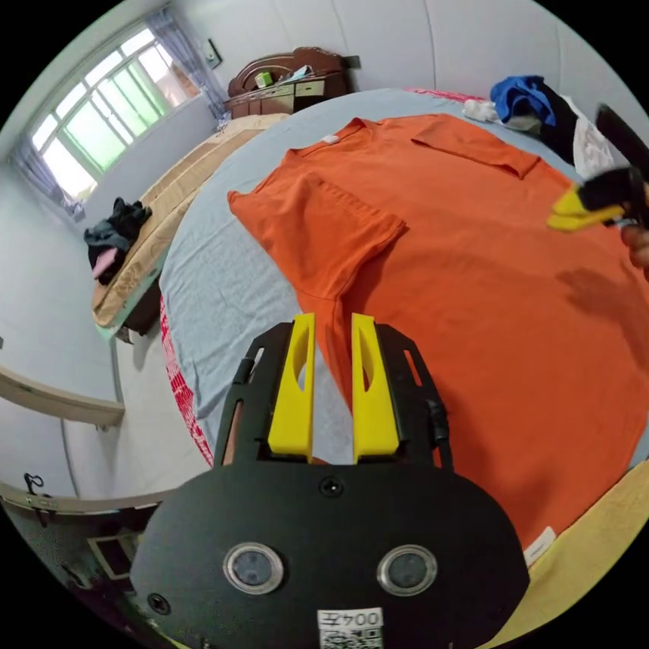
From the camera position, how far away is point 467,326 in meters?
0.19

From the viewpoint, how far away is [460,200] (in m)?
0.25

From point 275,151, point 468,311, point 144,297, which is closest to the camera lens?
point 468,311

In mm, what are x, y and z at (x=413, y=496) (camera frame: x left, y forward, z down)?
(-23, 42, 45)

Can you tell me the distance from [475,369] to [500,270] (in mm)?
128

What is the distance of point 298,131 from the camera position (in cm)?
48.4

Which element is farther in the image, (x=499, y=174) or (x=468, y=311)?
(x=499, y=174)

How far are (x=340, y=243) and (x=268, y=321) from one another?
13.6 centimetres

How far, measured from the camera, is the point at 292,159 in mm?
385

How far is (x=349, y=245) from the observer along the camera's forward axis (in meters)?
0.26

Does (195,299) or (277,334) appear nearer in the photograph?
(277,334)

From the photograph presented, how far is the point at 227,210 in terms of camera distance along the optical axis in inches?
15.60

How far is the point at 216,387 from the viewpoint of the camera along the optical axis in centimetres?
25.0

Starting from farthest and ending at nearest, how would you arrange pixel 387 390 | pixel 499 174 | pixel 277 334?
pixel 499 174 → pixel 277 334 → pixel 387 390

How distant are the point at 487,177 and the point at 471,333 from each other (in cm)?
30.4

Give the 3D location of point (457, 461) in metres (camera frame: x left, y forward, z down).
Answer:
(-0.126, 0.154, 0.131)

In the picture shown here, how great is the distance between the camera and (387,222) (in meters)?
0.26

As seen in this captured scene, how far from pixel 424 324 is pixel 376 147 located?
39.0cm

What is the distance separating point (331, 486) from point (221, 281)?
33.5 centimetres

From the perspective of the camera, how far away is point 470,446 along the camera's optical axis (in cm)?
15.5

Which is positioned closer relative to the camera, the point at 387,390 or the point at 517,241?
the point at 387,390

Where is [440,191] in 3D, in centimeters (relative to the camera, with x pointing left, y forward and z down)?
(-17.8, 26.3, -20.6)

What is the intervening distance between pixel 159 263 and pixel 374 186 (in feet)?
5.52
